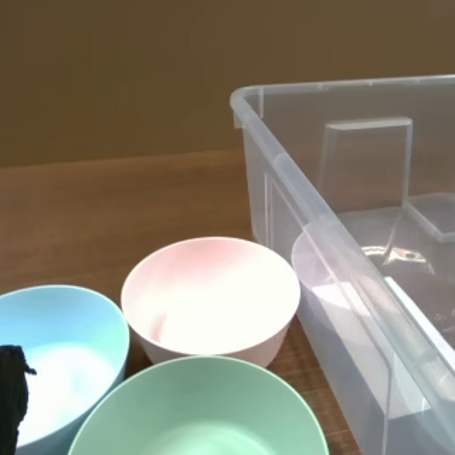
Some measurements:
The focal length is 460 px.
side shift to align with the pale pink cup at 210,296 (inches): left by 1.2
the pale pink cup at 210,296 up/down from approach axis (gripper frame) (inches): down by 5.8
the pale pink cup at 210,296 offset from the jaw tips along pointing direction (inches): 8.7
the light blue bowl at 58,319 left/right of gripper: left
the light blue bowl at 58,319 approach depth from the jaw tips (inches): 6.9
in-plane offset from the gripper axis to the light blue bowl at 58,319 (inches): left by 5.2, then down by 5.3
